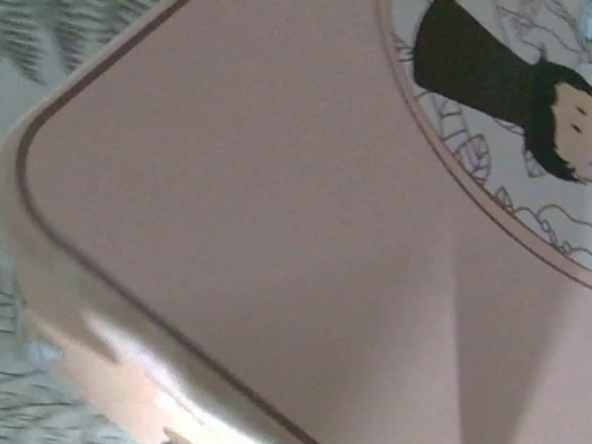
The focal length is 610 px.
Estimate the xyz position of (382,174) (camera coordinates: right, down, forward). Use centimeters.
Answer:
(1.5, -0.8, 10.8)

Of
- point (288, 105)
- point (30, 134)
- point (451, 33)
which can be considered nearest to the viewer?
point (30, 134)

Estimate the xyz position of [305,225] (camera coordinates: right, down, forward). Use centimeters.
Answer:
(0.1, 0.1, 9.8)

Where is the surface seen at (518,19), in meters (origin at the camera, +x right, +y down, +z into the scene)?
(0.049, -0.044, 0.141)

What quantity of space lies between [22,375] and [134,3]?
0.131 m

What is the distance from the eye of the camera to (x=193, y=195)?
92 millimetres

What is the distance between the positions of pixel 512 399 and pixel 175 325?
58 mm

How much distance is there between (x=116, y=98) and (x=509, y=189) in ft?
0.243

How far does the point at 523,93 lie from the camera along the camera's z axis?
0.435ft

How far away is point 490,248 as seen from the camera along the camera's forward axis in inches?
4.42

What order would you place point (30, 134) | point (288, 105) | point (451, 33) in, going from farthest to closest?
point (451, 33) → point (288, 105) → point (30, 134)

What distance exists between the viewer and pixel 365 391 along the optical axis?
9.0cm

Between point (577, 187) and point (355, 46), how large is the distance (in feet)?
0.177

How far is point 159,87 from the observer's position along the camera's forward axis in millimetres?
96

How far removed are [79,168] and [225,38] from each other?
0.115 feet

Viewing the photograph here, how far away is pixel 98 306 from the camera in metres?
0.082

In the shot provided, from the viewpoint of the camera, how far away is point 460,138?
0.119 meters

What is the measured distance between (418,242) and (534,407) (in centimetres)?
3.4

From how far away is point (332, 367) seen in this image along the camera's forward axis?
0.090 m

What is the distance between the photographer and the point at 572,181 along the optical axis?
5.07 inches

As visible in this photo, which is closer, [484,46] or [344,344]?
[344,344]

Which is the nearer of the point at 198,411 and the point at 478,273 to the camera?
the point at 198,411

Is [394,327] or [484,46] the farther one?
[484,46]
